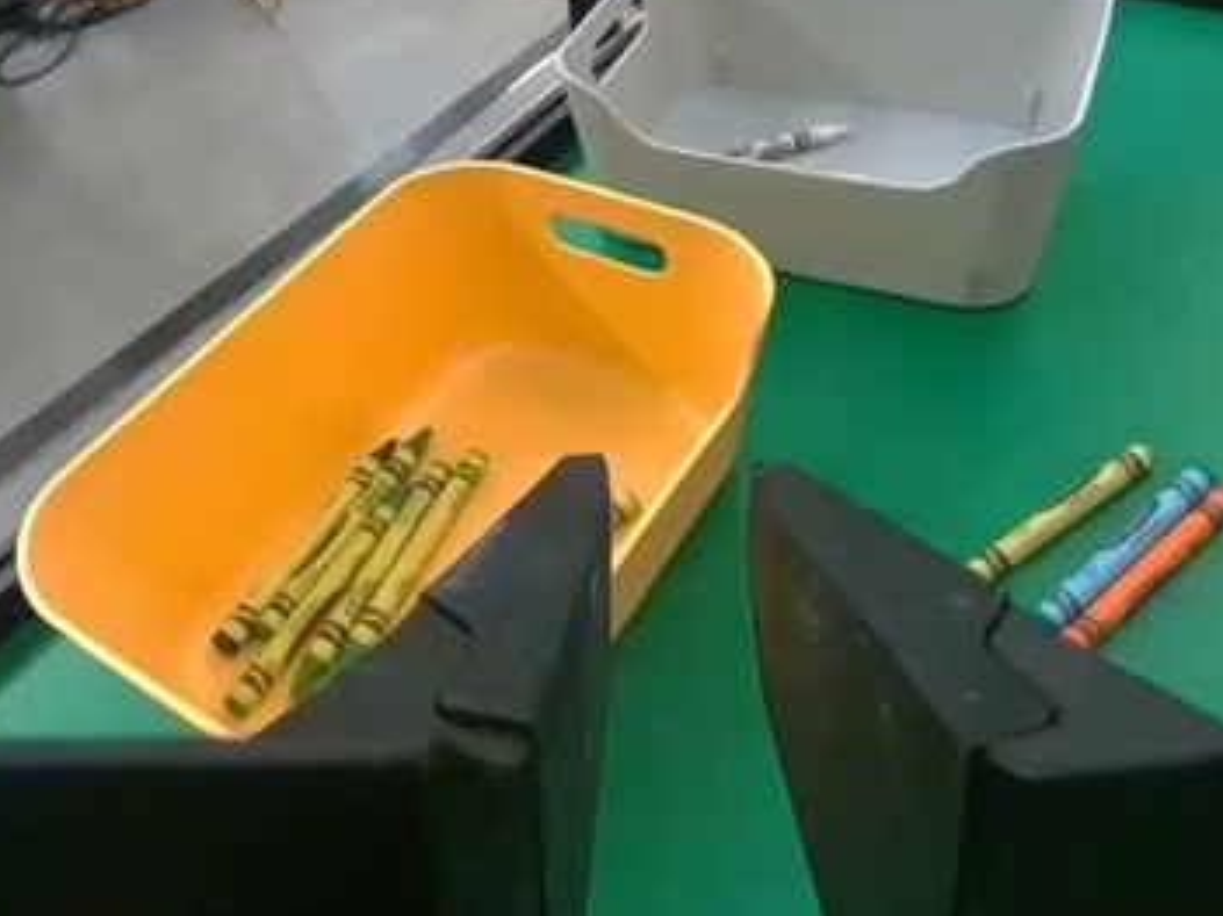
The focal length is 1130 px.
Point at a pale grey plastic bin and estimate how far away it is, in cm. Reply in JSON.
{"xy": [921, 43], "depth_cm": 49.8}
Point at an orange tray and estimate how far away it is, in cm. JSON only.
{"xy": [454, 322], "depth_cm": 42.3}
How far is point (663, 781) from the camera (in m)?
0.308
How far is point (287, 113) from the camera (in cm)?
223.7
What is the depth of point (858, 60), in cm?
51.6
